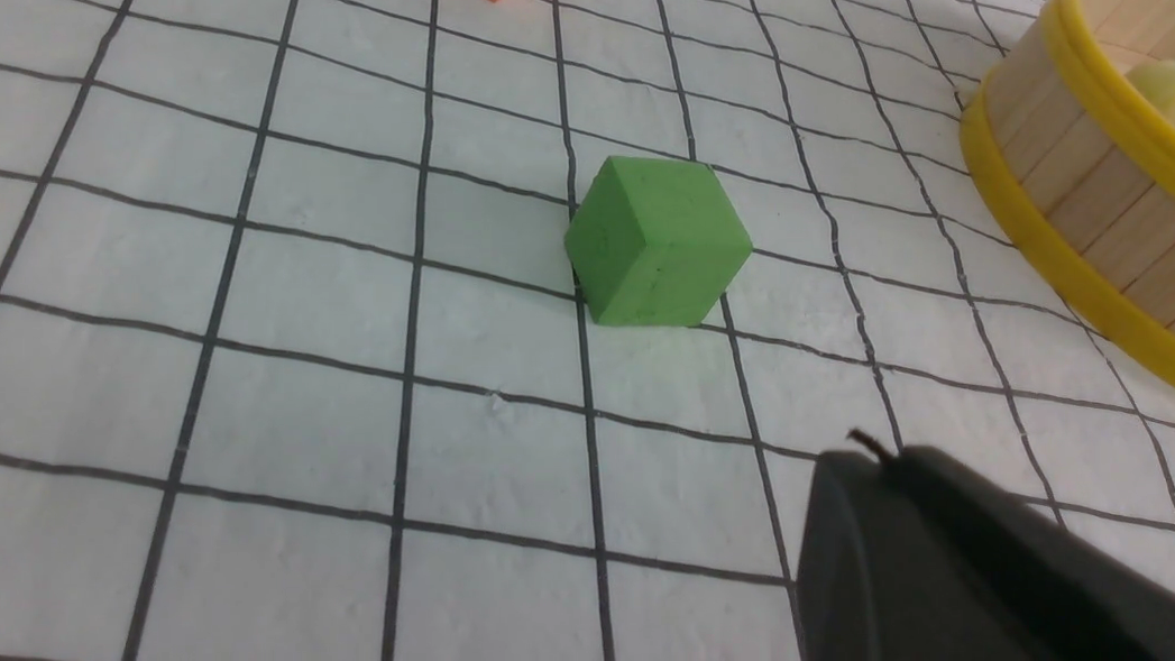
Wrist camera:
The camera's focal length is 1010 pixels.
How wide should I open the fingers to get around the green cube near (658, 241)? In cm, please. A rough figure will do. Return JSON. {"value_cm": 6}
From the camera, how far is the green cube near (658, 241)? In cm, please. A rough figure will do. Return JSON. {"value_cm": 27}
